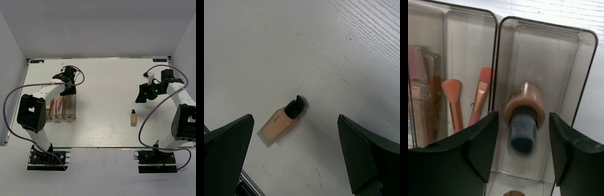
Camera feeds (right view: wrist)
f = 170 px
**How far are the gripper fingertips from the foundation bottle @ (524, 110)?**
Roughly 1.8 centimetres.

